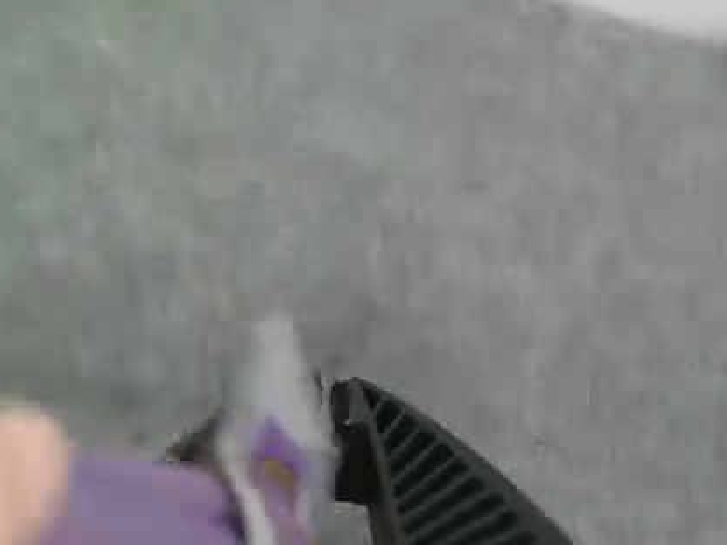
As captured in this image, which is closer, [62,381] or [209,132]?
[62,381]

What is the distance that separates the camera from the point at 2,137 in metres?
0.282

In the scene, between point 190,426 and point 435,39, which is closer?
point 190,426

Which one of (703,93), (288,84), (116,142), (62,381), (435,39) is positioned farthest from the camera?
(703,93)

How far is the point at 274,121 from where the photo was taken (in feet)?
1.105

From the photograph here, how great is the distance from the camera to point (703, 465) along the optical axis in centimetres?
32.4

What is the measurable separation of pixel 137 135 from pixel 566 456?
20.5cm

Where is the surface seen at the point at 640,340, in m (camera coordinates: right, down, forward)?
(0.124, 0.031, 0.351)

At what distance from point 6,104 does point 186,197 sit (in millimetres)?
71

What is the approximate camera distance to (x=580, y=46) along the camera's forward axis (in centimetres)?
46.6

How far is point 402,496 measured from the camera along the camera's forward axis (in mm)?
104

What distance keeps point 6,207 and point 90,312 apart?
4.7 centimetres

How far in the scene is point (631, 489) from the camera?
0.303m

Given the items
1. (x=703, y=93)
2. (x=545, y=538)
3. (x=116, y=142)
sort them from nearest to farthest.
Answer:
(x=545, y=538)
(x=116, y=142)
(x=703, y=93)

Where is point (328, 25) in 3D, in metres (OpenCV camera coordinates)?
(-0.017, -0.120, 0.385)

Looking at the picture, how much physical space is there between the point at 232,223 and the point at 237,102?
0.064 metres

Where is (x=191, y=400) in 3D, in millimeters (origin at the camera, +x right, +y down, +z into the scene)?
(-55, 41, 256)

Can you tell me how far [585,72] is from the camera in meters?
0.453

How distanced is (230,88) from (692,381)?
24.0 centimetres

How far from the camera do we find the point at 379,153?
1.151ft

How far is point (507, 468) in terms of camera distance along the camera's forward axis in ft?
0.943

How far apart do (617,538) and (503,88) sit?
23.3cm
